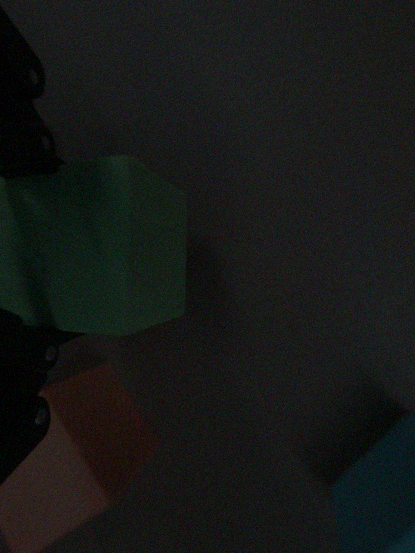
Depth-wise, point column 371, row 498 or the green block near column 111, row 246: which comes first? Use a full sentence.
Looking at point column 371, row 498 and the green block near column 111, row 246, the camera sits closer to the green block near column 111, row 246.
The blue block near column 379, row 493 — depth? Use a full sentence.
The range from the camera to the blue block near column 379, row 493 is 14.3 cm.
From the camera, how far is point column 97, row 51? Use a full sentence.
The camera is separated from point column 97, row 51 by 21.1 cm.
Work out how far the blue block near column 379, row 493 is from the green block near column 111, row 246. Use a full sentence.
The green block near column 111, row 246 lies at a distance from the blue block near column 379, row 493 of about 15.1 cm.
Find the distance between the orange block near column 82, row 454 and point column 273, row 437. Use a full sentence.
In the real scene, the orange block near column 82, row 454 and point column 273, row 437 are separated by 10.0 cm, point to point.
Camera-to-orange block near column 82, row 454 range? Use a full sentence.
The camera is separated from the orange block near column 82, row 454 by 15.3 cm.
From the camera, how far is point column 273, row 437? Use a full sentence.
The camera is separated from point column 273, row 437 by 18.5 cm.
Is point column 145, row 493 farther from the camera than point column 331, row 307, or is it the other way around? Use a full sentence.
Of point column 145, row 493 and point column 331, row 307, the one with the larger depth is point column 145, row 493.
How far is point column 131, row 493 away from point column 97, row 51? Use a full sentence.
As the crow flies, point column 131, row 493 to point column 97, row 51 is 28.0 cm.
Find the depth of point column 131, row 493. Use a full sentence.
Along the camera's viewing axis, point column 131, row 493 is 20.8 cm out.
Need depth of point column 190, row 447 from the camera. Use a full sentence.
Seen from the camera, point column 190, row 447 lies at a depth of 19.8 cm.
